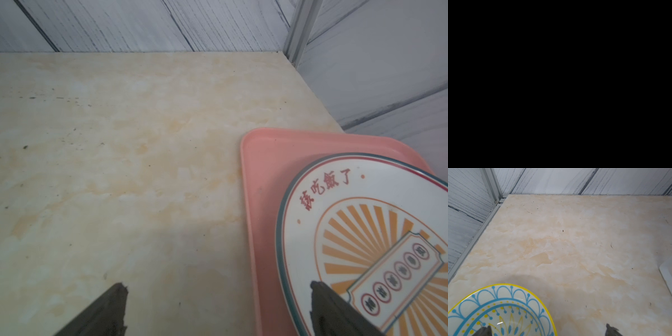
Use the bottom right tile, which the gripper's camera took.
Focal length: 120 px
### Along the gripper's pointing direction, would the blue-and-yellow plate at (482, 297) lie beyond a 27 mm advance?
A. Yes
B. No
A. Yes

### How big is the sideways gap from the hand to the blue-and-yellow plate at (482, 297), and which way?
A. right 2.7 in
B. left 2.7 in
B. left 2.7 in

